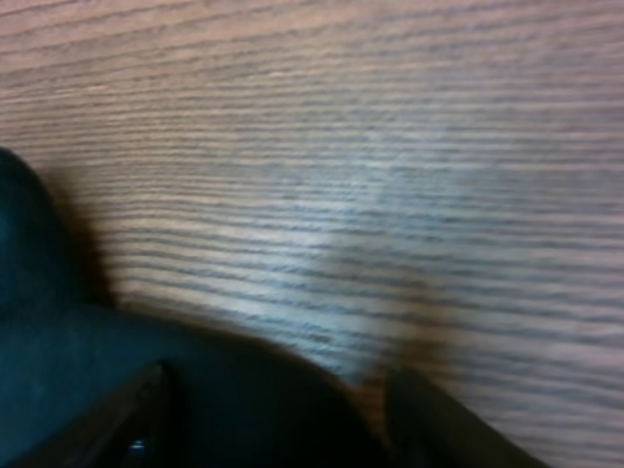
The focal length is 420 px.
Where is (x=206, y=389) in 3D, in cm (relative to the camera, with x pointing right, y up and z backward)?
(-2.4, -3.6, -9.5)

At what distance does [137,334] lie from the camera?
0.097m

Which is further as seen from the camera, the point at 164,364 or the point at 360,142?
the point at 360,142

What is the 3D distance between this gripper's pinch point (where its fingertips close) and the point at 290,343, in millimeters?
23

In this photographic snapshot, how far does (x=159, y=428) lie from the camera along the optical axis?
0.284 feet

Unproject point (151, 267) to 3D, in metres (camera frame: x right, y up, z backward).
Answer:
(-0.050, -0.010, -0.127)

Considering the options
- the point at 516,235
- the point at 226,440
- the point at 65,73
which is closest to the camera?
the point at 226,440

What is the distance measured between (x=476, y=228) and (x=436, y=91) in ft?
0.133

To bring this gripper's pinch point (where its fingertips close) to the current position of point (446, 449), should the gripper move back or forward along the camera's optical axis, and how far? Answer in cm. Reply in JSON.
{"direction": "back", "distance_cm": 3.0}

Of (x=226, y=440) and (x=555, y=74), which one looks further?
(x=555, y=74)

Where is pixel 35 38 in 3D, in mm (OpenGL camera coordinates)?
(-103, 73, -147)

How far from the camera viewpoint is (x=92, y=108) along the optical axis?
139 millimetres

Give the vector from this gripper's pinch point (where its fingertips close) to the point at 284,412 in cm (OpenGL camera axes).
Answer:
(0.2, -0.7, -0.4)

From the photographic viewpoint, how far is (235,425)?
0.094 meters

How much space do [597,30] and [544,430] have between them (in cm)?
10.6

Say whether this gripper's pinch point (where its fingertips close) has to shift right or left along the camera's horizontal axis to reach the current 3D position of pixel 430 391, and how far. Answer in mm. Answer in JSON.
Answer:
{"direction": "right", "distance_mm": 30}

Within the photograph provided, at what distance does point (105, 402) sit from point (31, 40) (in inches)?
5.74

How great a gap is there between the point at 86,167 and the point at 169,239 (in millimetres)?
41

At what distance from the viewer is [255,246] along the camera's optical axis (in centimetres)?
12.3

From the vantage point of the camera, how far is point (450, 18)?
0.415 ft

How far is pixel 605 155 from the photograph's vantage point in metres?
0.115

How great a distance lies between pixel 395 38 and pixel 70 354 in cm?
12.3

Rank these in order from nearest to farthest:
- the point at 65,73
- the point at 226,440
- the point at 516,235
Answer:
the point at 226,440 < the point at 516,235 < the point at 65,73

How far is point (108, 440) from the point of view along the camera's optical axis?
6.1 centimetres

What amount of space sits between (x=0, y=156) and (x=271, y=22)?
0.294 ft

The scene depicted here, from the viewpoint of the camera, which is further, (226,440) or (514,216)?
(514,216)

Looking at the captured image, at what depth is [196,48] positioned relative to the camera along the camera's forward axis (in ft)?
0.449
